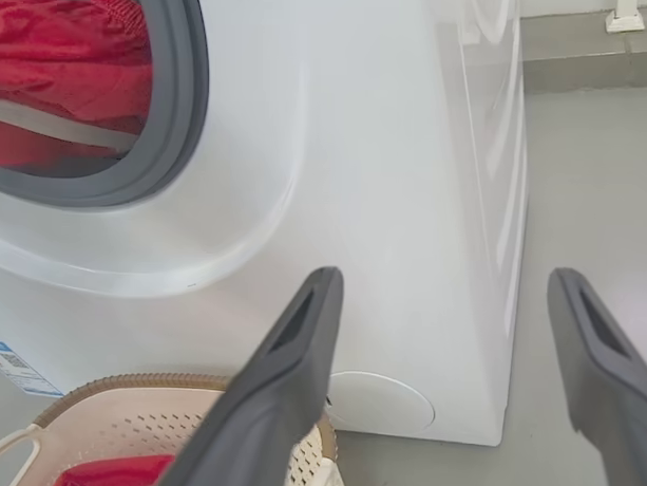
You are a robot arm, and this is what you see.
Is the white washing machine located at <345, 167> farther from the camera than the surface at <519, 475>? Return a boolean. false
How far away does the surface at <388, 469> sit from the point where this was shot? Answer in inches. 19.0in
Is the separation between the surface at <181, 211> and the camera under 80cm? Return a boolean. true
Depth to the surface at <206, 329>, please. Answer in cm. 44.4cm
